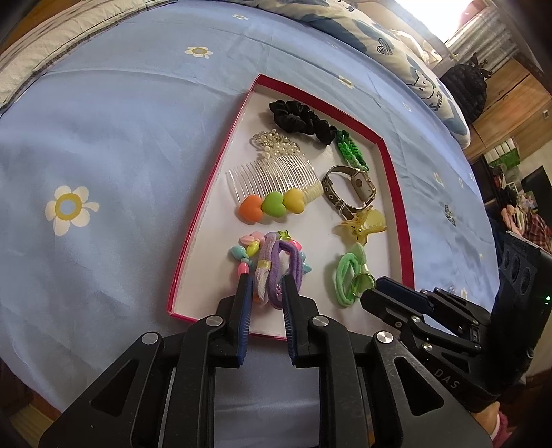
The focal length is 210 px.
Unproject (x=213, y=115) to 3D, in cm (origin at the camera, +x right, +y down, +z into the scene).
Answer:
(-5.7, -11.9, 20.1)

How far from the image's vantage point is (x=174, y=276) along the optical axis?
4.14 inches

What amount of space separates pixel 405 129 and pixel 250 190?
484 millimetres

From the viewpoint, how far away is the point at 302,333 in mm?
74

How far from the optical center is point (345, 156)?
0.249m

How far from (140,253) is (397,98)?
0.799m

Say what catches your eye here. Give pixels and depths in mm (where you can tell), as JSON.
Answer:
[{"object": "heart clip", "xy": [271, 205], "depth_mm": 161}, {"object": "pearl comb", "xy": [273, 169], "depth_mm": 181}, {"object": "red-rimmed white tray", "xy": [397, 193], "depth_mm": 235}, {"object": "purple hair ties", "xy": [276, 269]}, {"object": "bead bracelet", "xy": [247, 252]}, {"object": "green hair tie", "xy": [347, 276]}]

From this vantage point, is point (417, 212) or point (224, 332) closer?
point (224, 332)

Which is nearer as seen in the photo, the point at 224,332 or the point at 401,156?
the point at 224,332

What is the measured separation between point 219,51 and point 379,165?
31.9 centimetres

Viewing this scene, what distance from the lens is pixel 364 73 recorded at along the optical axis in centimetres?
47.1

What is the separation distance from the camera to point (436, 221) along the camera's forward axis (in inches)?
12.52

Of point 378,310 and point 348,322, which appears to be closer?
point 378,310

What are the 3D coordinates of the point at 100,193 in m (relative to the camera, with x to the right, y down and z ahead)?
(-0.128, -0.026, 0.126)

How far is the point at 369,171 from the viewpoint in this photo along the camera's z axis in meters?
0.267

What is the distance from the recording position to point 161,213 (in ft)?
0.469

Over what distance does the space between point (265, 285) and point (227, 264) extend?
0.034 meters

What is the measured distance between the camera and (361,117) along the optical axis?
1.081ft
